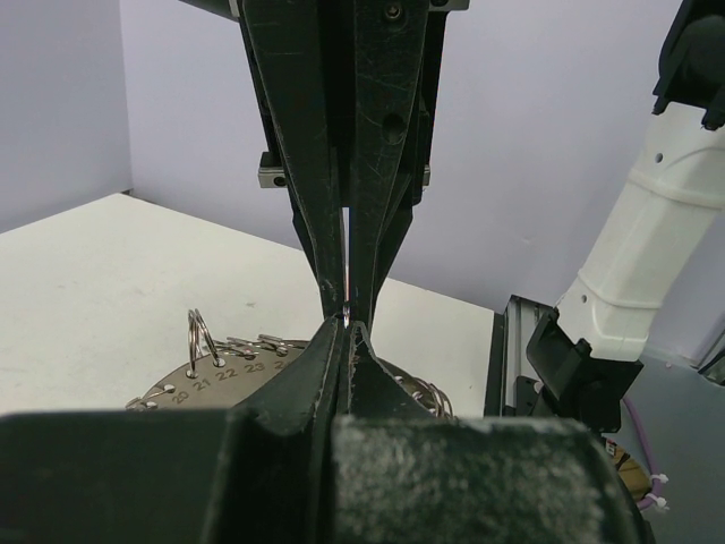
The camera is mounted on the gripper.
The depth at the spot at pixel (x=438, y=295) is 70.1 cm.
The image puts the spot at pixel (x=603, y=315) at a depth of 35.5 cm.
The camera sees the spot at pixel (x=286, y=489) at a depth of 5.2 cm.
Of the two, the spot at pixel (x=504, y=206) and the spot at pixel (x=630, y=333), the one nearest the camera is the spot at pixel (x=630, y=333).
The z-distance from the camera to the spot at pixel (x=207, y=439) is 3.3 cm.
